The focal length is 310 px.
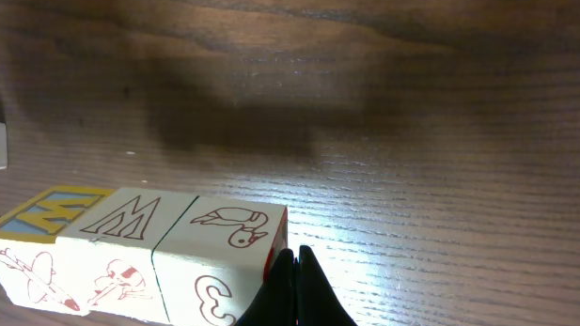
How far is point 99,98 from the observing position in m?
0.171

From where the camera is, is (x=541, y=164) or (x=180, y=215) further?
(x=541, y=164)

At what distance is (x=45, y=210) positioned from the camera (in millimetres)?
99

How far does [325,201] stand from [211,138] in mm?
67

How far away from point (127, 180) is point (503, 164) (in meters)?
0.190

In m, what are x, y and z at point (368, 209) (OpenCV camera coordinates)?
(0.037, 0.022, 0.143)

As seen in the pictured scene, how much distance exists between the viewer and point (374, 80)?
0.135 m

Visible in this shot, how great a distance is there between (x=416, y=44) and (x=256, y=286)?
0.115m

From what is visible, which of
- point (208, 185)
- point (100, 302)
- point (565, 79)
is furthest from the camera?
point (208, 185)

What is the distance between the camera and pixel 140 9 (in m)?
0.157

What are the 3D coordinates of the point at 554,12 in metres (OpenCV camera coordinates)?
(0.101, -0.057, 0.116)

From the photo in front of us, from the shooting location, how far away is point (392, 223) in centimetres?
14.2

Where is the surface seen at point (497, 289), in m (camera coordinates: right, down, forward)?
(0.092, 0.056, 0.135)

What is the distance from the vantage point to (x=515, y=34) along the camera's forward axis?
0.392 feet

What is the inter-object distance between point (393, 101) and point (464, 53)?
0.110 feet

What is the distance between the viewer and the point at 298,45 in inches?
5.53

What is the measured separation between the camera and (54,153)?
0.607ft

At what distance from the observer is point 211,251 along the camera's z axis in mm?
80

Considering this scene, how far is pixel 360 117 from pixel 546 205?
84 millimetres

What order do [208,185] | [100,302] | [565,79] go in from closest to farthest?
[100,302]
[565,79]
[208,185]

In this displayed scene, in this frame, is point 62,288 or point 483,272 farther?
point 483,272

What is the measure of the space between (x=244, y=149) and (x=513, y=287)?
0.137 m
